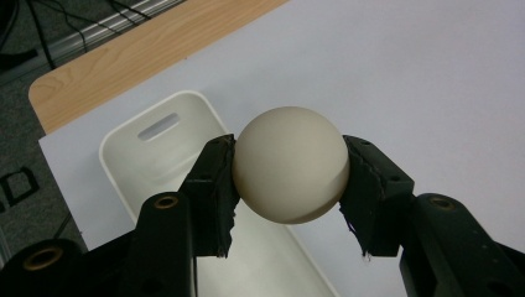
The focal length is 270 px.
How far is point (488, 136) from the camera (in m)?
0.316
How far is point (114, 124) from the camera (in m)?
0.319
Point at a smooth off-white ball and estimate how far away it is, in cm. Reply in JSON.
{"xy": [290, 170], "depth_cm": 8.3}
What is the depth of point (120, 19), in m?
1.097
